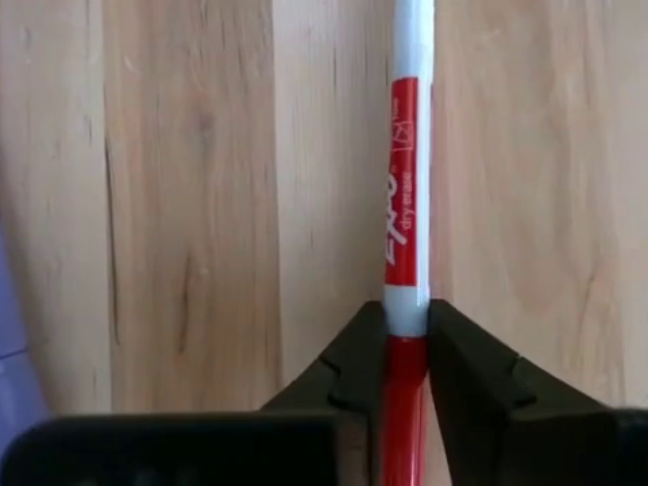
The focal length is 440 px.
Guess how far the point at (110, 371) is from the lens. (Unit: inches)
4.3 inches
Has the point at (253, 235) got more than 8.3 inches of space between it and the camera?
Nope
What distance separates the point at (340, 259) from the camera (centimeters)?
10.5 centimeters
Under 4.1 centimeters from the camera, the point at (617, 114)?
Nope
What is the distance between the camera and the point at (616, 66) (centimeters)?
9.9 centimeters
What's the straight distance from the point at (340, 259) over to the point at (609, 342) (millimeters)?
69 millimeters
